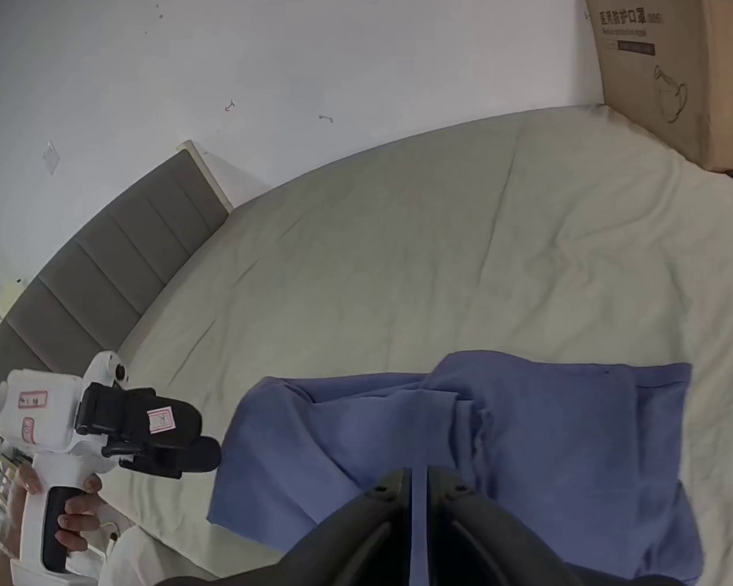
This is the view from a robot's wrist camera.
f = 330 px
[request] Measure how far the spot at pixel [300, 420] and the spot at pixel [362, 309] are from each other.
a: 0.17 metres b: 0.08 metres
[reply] a
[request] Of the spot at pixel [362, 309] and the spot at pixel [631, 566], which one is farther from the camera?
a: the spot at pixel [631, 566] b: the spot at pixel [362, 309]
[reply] b
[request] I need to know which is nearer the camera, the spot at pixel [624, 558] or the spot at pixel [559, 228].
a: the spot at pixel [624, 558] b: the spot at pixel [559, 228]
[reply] a
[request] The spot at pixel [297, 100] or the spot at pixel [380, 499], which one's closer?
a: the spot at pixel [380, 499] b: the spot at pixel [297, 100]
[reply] a
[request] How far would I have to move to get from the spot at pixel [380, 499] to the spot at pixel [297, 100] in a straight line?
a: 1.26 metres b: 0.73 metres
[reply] a
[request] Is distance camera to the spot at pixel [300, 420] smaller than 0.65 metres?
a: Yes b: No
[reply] a
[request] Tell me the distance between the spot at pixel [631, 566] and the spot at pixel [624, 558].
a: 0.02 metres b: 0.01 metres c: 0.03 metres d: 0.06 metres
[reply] b
